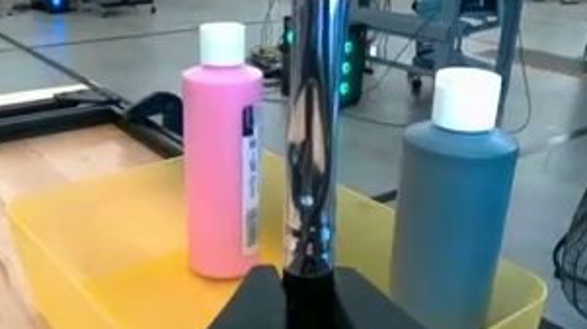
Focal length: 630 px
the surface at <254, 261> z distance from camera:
42.5 centimeters
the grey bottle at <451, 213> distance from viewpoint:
23.2 centimeters
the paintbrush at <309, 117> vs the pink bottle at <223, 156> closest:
the paintbrush
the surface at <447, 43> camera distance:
337.2 centimeters
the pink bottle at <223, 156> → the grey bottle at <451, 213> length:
18.0 centimeters
